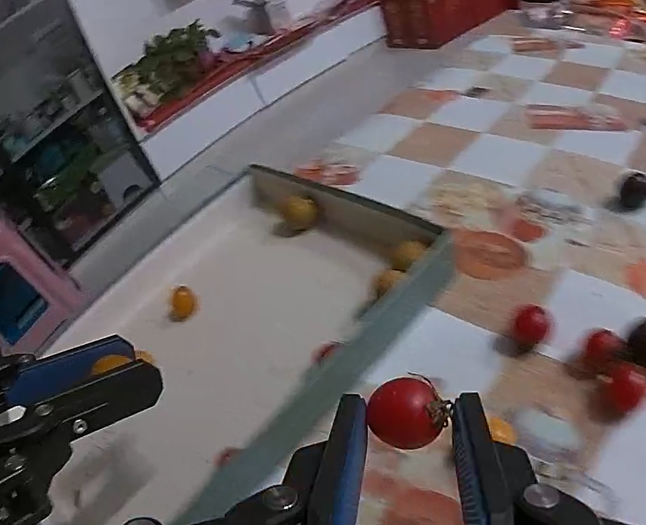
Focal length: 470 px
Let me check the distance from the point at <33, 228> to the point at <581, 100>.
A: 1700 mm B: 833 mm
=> A
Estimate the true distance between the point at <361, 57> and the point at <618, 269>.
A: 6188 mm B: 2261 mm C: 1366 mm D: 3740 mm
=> B
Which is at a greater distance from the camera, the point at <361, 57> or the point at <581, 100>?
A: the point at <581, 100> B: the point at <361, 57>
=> B
